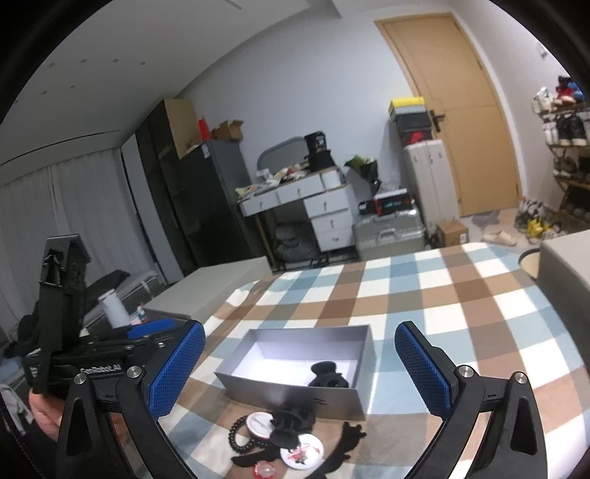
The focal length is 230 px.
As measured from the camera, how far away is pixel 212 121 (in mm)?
2219

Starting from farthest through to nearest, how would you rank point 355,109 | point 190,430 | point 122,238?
point 122,238 → point 355,109 → point 190,430

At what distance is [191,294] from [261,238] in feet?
5.412

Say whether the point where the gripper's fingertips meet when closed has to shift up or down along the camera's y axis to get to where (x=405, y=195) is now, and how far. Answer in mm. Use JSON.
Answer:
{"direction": "up", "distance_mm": 413}

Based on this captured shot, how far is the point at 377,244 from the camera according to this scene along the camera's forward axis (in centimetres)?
141.2

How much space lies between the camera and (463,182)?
159.7 centimetres

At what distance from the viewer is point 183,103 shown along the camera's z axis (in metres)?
2.067

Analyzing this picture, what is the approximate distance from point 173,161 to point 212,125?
640 mm

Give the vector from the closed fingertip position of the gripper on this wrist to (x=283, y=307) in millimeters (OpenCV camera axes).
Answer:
(-40, 77, 362)

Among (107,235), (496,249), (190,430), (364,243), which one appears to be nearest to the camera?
(190,430)

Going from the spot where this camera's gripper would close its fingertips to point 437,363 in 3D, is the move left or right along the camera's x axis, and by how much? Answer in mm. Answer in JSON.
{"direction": "right", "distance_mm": 51}

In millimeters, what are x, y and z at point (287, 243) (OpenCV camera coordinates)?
(-129, -122, 2106)

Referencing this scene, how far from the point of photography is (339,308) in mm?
415

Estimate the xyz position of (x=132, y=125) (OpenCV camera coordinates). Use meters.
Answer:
(-2.234, -1.740, 2.012)

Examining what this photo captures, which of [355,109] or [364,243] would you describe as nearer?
[364,243]

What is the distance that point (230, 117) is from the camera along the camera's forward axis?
6.991ft

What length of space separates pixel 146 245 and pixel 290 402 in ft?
11.426

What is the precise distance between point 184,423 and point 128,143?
355.7 cm

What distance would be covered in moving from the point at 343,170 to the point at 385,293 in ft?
5.736

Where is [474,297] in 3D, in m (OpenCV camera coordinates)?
(0.280, 0.067, 0.285)

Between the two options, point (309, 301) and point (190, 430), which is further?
point (309, 301)

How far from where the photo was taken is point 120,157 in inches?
92.93

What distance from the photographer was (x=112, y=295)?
92.8cm

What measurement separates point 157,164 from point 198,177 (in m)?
0.852

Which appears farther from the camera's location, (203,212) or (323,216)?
(203,212)

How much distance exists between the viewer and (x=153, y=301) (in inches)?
28.42

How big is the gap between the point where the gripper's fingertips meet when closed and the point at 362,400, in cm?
13.2
